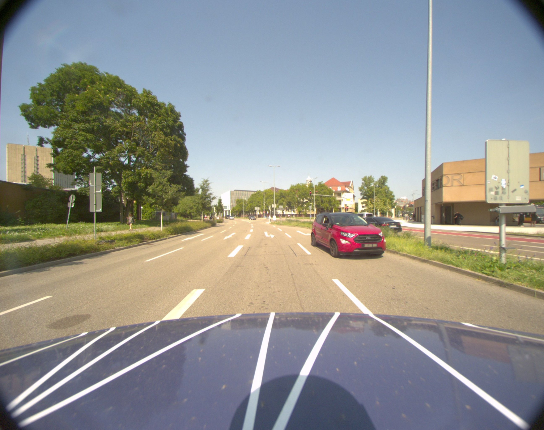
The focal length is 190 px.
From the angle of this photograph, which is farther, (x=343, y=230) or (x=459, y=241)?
(x=459, y=241)

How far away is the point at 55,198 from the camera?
23628 mm

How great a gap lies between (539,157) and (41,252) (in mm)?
37841

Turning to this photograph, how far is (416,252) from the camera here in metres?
6.40

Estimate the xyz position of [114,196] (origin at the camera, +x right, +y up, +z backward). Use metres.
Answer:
(-17.66, 2.26, -21.32)

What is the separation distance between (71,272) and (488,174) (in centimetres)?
1245

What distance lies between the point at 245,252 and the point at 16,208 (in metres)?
29.4

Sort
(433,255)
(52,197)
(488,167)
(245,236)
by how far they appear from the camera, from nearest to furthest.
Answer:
(488,167) → (433,255) → (245,236) → (52,197)

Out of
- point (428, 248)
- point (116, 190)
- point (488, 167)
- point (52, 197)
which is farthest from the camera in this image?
point (52, 197)

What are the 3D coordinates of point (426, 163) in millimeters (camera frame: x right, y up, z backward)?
(5654, 1965, -7031)

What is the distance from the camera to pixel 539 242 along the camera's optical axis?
10.6 meters

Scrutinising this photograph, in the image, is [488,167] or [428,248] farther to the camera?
[428,248]

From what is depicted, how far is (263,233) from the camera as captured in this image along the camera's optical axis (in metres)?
17.7

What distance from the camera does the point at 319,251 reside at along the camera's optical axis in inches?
340

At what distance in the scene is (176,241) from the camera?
1371 centimetres

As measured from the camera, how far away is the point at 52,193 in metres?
23.7

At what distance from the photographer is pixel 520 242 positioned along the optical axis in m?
10.4

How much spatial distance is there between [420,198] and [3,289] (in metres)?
47.2

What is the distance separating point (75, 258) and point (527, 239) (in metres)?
24.1

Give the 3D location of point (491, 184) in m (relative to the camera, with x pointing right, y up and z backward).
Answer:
(5.44, 0.81, -4.75)

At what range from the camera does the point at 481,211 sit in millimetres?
23729

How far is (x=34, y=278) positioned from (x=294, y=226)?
2095cm

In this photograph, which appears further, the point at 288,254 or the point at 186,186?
the point at 186,186
